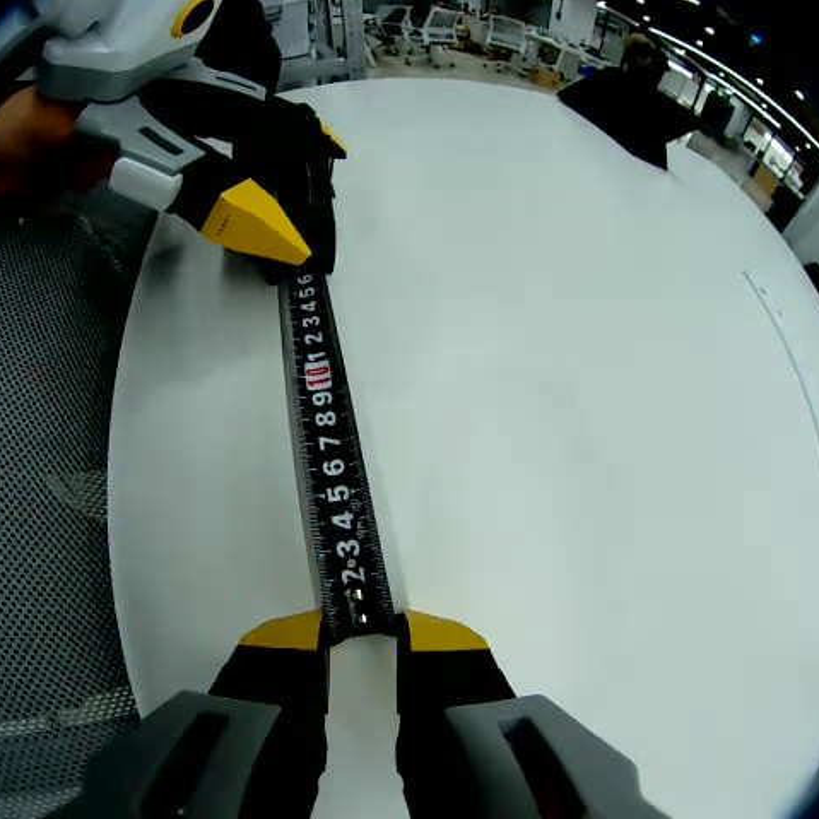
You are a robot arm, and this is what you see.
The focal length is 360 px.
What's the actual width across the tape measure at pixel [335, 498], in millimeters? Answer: 22mm.
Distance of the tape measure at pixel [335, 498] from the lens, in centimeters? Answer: 12.2cm.
